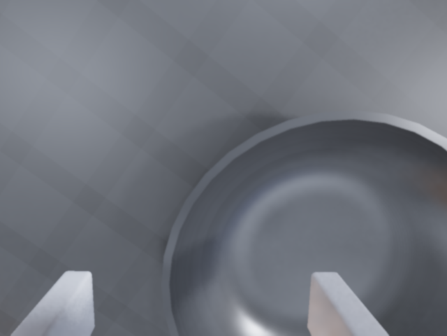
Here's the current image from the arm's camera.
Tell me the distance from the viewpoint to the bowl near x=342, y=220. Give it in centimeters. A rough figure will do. Roughly 14 centimeters from the viewpoint.
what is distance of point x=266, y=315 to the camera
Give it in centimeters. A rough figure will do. Somewhere near 15 centimeters.
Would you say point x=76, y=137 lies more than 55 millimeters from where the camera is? Yep.
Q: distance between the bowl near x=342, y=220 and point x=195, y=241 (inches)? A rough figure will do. Best guess: 3 inches.
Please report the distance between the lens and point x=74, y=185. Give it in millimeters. 138 millimeters, roughly.
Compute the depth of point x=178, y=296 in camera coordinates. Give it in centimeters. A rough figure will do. I'd estimate 12 centimeters.
